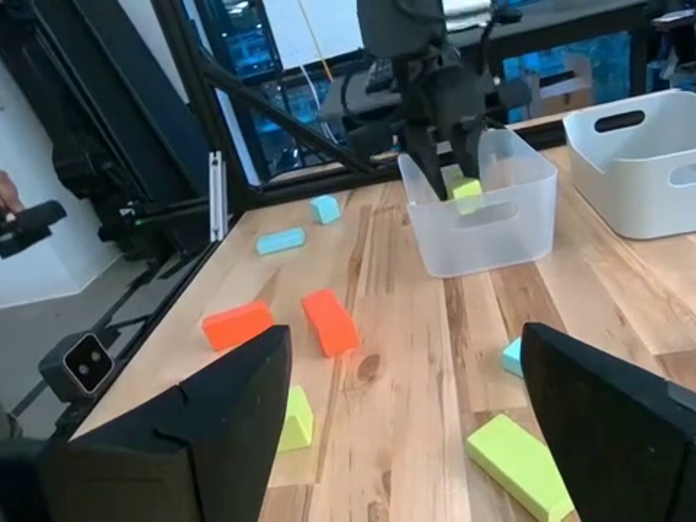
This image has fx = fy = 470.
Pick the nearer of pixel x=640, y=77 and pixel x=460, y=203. pixel x=460, y=203
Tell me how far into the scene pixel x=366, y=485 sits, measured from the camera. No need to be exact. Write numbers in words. two hundred eighty-one millimetres
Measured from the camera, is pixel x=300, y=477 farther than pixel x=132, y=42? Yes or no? no
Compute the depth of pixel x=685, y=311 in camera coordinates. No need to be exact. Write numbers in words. three hundred thirty-four millimetres
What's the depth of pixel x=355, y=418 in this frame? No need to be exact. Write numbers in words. three hundred thirty-one millimetres
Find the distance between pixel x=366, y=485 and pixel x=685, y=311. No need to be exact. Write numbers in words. two hundred sixty-three millimetres
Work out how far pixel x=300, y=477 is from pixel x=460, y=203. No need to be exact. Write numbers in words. two hundred fifty-five millimetres
